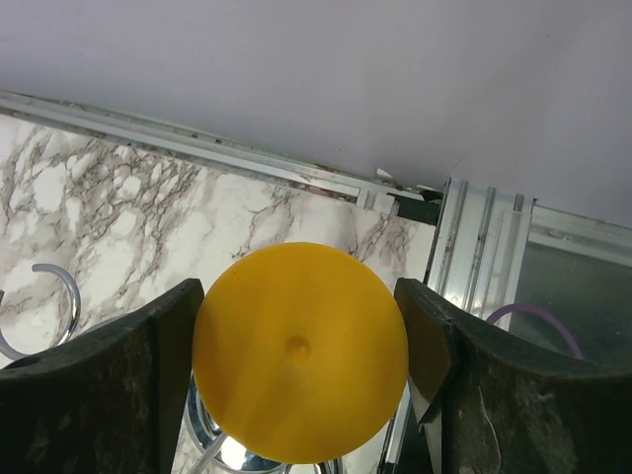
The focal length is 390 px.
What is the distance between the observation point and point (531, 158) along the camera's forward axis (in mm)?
327

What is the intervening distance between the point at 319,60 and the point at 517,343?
0.827ft

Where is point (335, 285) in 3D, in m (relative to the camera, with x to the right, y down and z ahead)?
(0.005, 0.015, 0.123)

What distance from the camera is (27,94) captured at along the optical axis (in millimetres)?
491

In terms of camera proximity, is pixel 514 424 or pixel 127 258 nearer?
pixel 514 424

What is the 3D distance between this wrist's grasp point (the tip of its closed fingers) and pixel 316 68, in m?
0.20

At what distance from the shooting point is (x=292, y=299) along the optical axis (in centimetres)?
12.2

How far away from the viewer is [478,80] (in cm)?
25.0

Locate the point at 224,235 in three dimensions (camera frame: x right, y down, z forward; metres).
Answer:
(-0.101, -0.004, 0.420)

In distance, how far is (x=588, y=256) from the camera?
1.295ft

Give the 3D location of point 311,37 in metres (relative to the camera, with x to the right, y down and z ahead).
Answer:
(-0.004, -0.135, 0.258)

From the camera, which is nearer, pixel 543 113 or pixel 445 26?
pixel 445 26

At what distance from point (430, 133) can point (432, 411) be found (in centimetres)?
27.7

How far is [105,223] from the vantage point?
0.43m

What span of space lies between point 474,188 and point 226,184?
0.27 metres

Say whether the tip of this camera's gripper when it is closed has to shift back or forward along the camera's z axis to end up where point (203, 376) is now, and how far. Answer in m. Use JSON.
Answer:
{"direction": "back", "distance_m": 0.027}

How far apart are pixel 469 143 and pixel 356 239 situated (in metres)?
0.14

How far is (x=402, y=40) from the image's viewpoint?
0.24m

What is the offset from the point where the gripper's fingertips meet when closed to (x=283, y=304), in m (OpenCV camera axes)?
(-0.004, 0.002, -0.027)

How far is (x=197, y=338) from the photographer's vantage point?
0.406ft

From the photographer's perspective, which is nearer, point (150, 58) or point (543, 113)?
point (543, 113)

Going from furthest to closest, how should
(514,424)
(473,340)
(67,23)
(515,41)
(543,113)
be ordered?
(67,23), (543,113), (515,41), (473,340), (514,424)

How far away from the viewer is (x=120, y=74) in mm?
394

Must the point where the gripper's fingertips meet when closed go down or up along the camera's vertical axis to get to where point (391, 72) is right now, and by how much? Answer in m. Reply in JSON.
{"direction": "up", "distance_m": 0.134}

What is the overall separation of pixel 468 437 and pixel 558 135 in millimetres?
277

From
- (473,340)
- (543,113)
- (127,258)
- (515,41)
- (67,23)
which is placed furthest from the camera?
(127,258)
